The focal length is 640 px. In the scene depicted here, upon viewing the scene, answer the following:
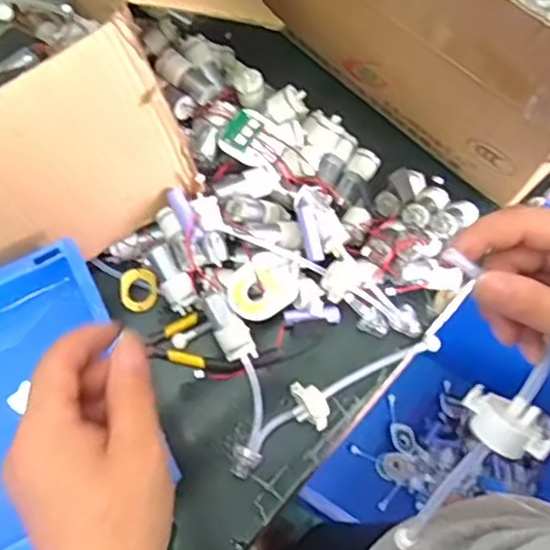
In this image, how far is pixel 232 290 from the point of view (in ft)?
1.888

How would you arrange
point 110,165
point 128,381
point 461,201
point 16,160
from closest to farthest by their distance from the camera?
1. point 128,381
2. point 16,160
3. point 110,165
4. point 461,201

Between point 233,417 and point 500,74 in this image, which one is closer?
point 500,74

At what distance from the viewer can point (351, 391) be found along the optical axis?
583 millimetres

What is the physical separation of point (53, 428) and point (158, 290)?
0.348 meters

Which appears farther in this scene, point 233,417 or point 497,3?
point 233,417

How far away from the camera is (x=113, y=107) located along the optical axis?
1.614ft

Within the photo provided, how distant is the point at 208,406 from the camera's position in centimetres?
57.2

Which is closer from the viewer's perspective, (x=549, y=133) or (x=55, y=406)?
(x=55, y=406)

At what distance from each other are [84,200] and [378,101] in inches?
12.36

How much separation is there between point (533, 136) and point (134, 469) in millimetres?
411

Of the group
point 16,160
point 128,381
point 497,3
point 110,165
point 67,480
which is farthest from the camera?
point 110,165

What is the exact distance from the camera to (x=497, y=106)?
50.7 cm

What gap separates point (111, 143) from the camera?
0.513 metres

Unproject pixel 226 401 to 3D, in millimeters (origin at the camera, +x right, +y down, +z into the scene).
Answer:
(-44, 111, 572)

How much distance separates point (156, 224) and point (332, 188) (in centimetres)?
17.3

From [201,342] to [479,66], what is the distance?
32.1 cm

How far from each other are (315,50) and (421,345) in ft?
1.050

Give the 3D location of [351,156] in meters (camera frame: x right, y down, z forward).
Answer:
(0.075, -0.119, 0.642)

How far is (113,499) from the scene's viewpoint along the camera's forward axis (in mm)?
234

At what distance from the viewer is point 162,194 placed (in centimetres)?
57.4

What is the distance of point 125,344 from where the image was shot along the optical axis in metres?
0.275

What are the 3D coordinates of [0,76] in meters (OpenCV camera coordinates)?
(-0.235, -0.170, 0.517)
